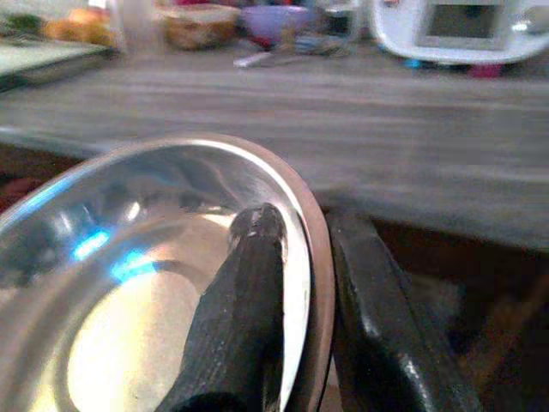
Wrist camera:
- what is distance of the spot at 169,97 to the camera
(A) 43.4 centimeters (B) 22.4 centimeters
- A
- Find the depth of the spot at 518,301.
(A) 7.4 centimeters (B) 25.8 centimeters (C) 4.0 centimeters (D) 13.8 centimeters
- B
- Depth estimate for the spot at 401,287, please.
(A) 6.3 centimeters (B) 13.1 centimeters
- A
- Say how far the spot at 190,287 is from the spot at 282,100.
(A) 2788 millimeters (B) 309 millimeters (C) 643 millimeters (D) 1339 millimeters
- B
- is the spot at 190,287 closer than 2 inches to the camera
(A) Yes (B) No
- B
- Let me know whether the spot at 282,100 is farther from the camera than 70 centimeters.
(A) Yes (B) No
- B
